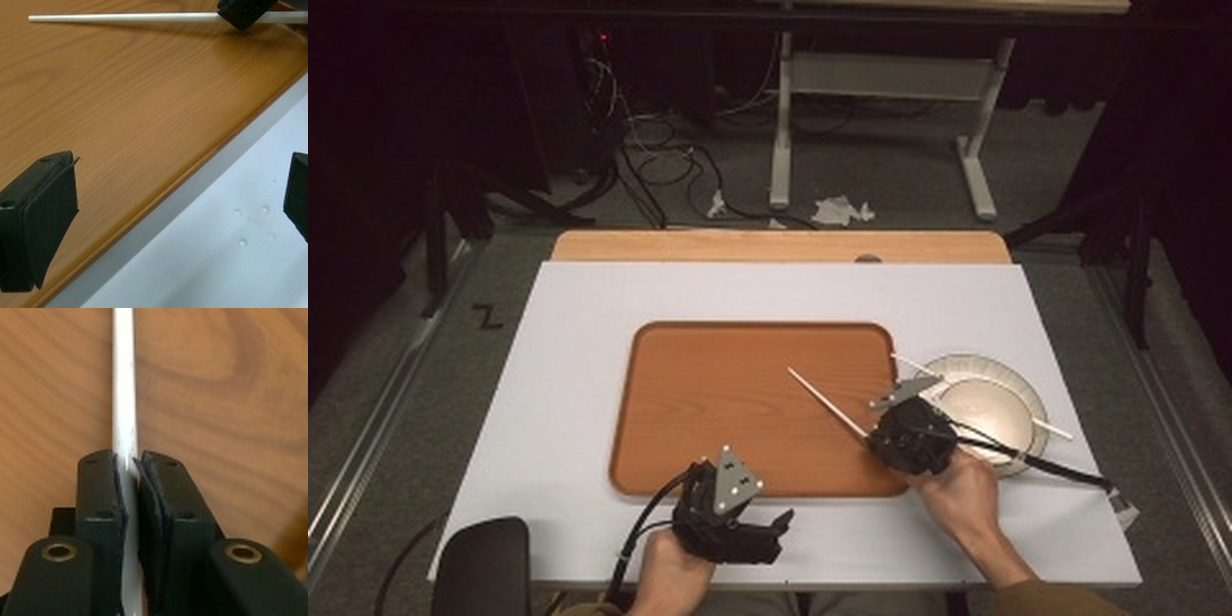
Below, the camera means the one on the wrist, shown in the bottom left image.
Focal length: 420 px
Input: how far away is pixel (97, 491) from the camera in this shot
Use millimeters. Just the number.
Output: 82
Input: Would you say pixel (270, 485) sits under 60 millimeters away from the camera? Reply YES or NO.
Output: NO
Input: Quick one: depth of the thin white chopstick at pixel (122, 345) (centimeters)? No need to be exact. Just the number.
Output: 13
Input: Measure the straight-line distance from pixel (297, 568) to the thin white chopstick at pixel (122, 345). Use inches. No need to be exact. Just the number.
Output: 3
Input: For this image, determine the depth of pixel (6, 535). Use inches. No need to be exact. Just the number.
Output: 4
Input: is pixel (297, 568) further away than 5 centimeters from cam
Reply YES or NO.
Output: YES
